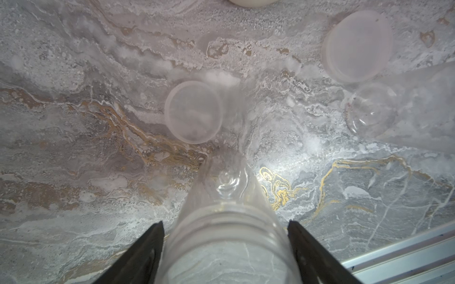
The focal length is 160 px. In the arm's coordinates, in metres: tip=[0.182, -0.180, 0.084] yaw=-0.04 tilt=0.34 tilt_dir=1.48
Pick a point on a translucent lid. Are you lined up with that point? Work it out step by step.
Translucent lid: at (193, 111)
Going straight down, the gripper lands at: (224, 180)
Gap right in the picture ≈ -0.031 m
Gap up in the picture ≈ 0.068 m
Picture right, in the arm's axes = (cos(yaw), sin(yaw)) = (cos(-0.04), sin(-0.04)) = (0.999, -0.040)
Picture up, in the arm's axes = (-sin(yaw), cos(yaw)) = (0.040, 0.999)
Move = gap right × picture right + gap up × picture up = -0.031 × (0.999, -0.040) + 0.068 × (0.040, 0.999) = (-0.028, 0.069) m
Goal = tip + move = (0.182, -0.180) + (-0.028, 0.069) = (0.154, -0.111) m
Distance to move = √((-0.028)² + 0.069²) = 0.074 m
Lined up (within 0.02 m)? 0.074 ≥ 0.02, so no
